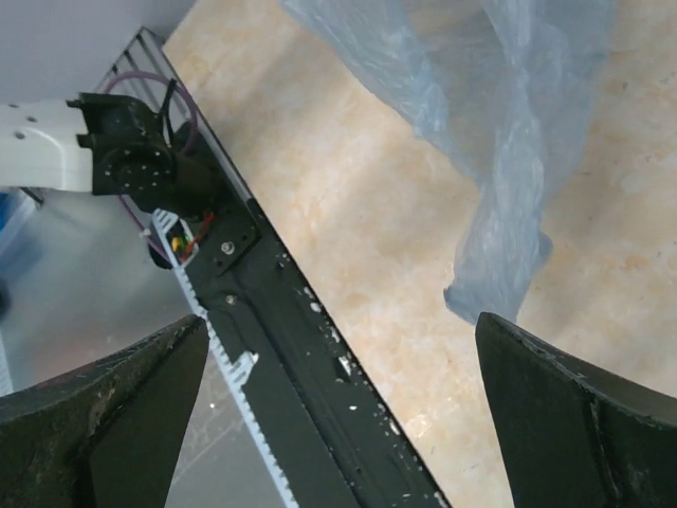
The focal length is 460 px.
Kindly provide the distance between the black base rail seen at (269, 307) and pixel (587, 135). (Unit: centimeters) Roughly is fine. 31 centimeters
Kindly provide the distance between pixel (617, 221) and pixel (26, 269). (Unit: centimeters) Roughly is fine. 77 centimeters
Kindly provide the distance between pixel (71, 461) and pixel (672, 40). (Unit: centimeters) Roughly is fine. 41 centimeters
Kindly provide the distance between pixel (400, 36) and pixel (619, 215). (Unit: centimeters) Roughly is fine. 19 centimeters
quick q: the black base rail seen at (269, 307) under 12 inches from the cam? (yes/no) no
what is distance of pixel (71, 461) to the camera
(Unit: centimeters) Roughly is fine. 8 centimeters
